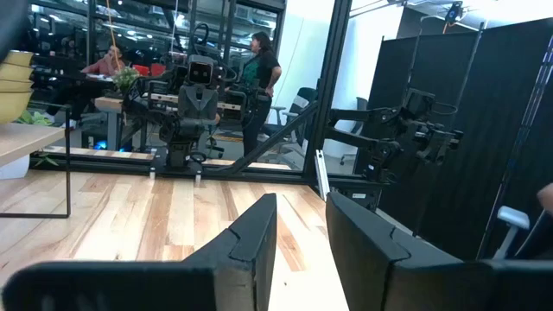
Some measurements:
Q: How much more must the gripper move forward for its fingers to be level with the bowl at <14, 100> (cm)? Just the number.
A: 24.3
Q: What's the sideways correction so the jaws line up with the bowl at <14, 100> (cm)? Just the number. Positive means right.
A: -33.3
